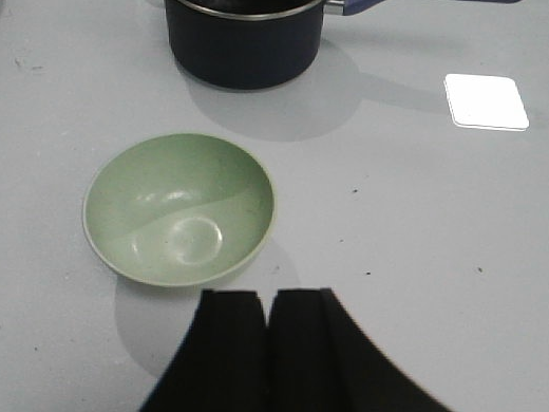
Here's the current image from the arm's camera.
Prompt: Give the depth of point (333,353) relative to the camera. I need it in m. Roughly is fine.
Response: 0.10 meters

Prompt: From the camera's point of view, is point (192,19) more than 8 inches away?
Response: yes

